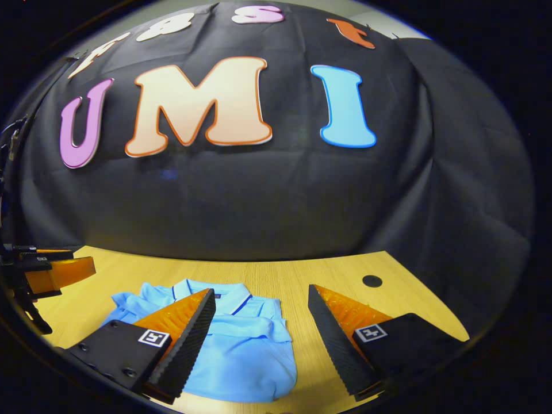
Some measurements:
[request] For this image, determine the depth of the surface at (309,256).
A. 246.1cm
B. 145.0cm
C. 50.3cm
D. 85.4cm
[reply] C
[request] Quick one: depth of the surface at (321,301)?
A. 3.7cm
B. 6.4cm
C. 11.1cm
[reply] C
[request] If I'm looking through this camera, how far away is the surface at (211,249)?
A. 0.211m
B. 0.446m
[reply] B
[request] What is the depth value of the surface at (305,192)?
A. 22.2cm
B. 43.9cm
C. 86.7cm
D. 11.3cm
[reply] B
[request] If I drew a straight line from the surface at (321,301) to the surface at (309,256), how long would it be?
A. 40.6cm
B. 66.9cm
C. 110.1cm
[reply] A
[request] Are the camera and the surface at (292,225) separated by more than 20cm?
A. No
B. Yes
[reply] B
